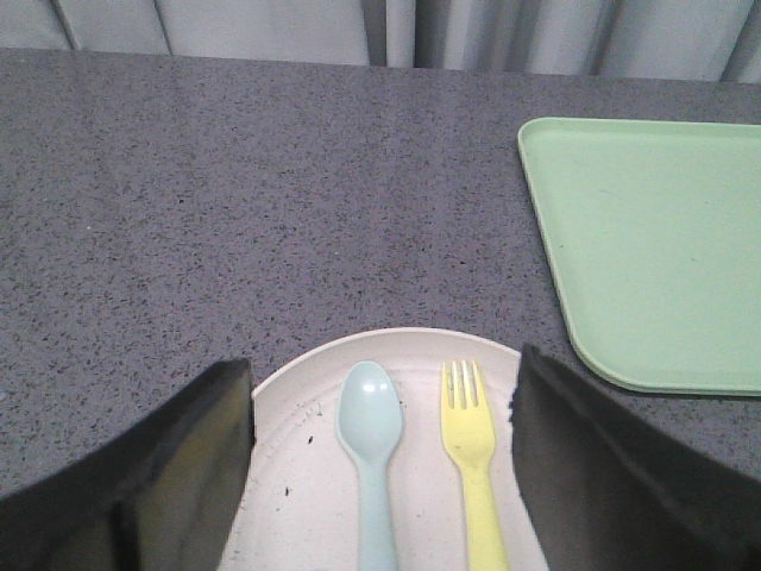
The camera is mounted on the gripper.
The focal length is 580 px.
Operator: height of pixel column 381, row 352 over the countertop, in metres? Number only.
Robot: 0.017
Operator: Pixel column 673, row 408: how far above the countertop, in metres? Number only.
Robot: 0.000
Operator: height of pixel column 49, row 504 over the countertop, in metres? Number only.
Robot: 0.201
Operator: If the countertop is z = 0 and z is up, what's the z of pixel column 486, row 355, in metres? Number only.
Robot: 0.021
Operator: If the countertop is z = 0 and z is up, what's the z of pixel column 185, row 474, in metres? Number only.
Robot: 0.188
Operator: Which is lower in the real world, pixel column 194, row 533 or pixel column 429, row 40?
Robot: pixel column 429, row 40
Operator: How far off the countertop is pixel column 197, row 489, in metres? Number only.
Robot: 0.183
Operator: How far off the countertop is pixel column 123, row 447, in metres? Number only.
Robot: 0.193
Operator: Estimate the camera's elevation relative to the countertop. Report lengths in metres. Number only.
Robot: 0.269
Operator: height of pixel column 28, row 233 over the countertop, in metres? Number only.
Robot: 0.000
